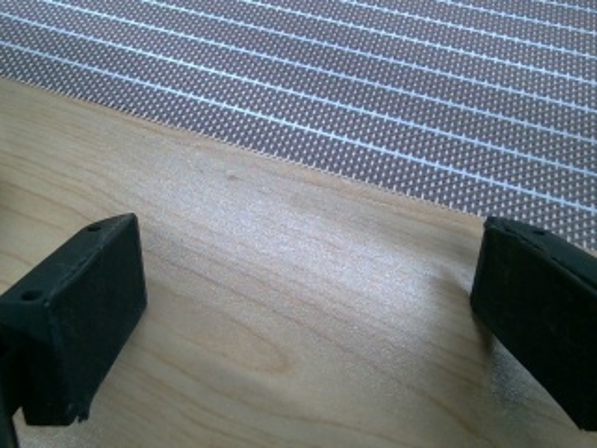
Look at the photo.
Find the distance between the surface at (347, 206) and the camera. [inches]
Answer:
Around 4.4 in.
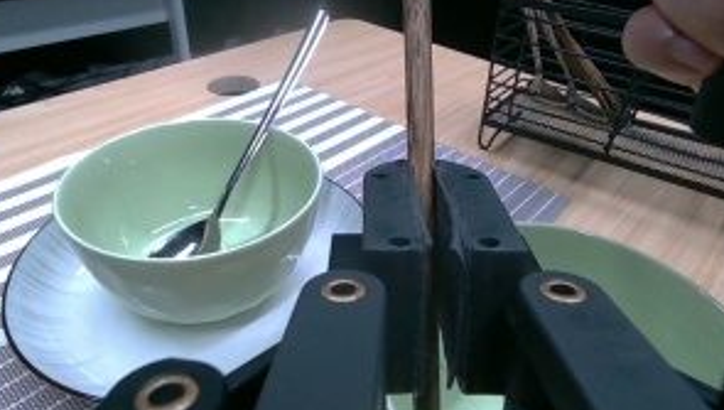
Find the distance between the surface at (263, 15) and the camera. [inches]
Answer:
Around 94.8 in.
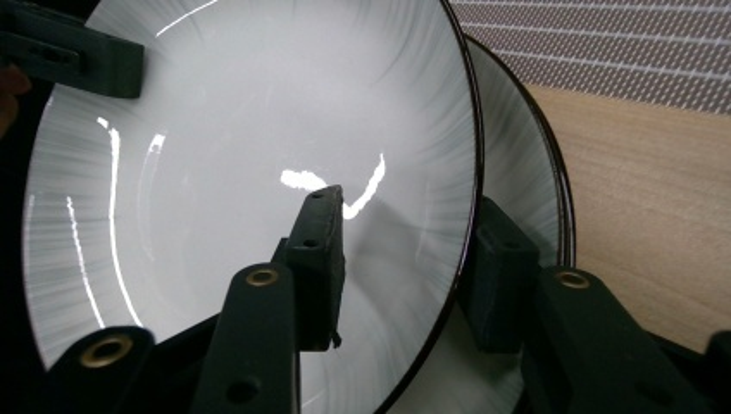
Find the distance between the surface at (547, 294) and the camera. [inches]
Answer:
Around 2.6 in.
